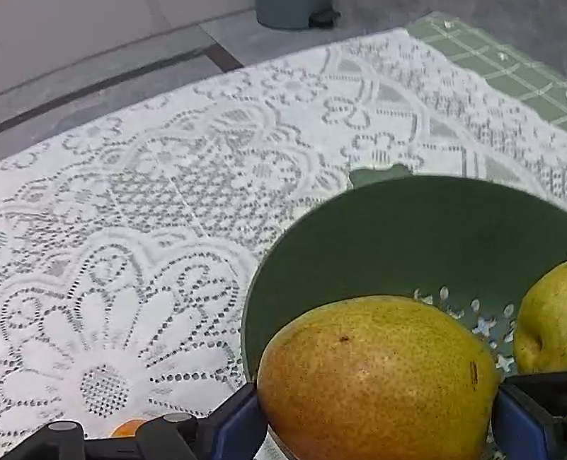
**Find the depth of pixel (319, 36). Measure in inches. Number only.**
60.8

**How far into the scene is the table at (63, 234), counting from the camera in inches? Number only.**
15.0

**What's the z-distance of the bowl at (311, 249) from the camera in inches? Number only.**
10.3

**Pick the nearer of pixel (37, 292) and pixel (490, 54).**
pixel (37, 292)

